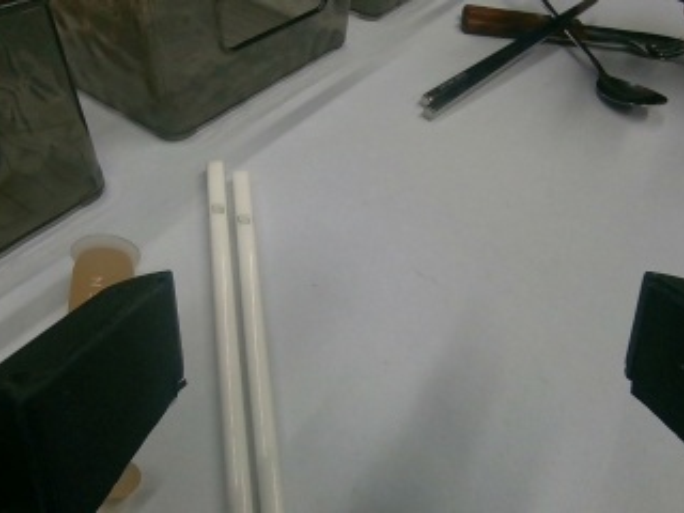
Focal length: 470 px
Of the surface at (372,50) and the surface at (26,78), the shallower in depth is the surface at (26,78).
The surface at (458,343) appears at a camera distance of 17cm.
Of the surface at (343,449) and the surface at (428,225), the one with the larger depth is the surface at (428,225).
From the lens, the surface at (315,154) is about 23cm away.
The depth of the surface at (112,251) is 16cm.
